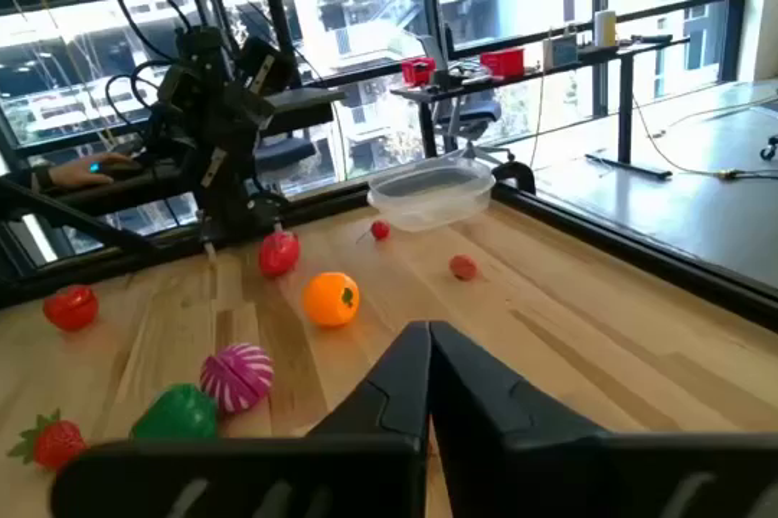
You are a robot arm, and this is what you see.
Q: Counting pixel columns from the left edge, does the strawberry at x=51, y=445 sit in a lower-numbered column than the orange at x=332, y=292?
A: Yes
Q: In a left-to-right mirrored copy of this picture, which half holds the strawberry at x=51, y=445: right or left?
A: Right
